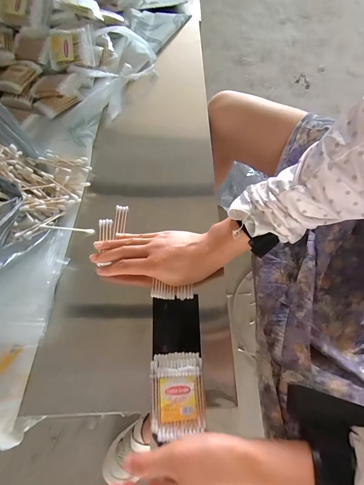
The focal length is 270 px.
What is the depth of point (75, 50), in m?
0.47
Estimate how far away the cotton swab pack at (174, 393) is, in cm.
30.6
